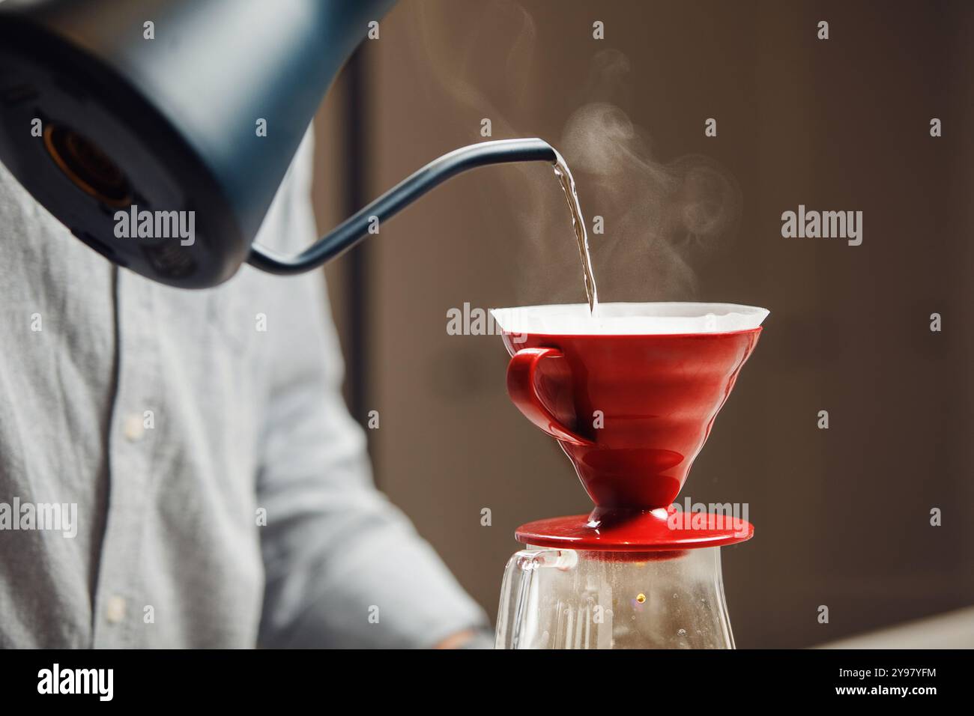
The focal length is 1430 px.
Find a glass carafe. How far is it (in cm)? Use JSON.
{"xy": [613, 601], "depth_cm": 64.4}
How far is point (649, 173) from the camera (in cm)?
76.9
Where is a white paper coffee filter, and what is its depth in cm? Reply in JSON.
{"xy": [629, 318], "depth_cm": 66.5}
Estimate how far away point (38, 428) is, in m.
0.900
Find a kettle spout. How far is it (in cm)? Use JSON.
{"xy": [399, 200], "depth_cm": 61.0}
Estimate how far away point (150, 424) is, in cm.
96.1
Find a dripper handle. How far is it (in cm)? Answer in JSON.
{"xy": [531, 397], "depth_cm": 61.3}
